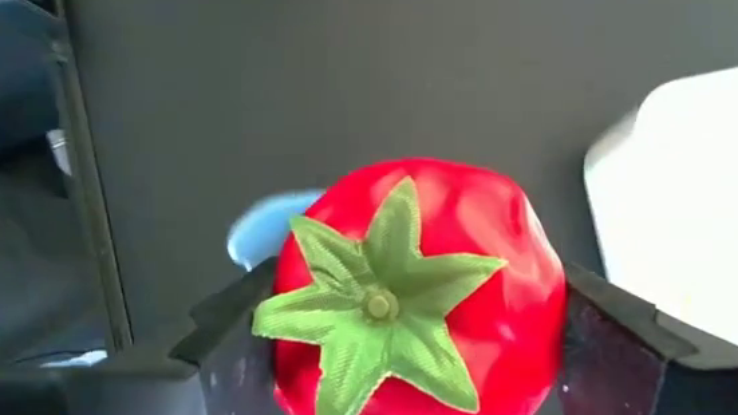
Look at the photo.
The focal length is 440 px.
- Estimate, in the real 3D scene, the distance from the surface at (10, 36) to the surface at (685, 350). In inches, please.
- approx 18.7 in
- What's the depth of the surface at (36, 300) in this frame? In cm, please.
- About 36.8 cm from the camera.
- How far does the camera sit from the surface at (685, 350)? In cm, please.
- Maybe 6.1 cm.
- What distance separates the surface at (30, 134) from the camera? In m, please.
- I'd estimate 0.406 m.
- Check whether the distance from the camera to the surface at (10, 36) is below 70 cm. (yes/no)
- Yes
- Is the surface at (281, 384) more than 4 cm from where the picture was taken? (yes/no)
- Yes
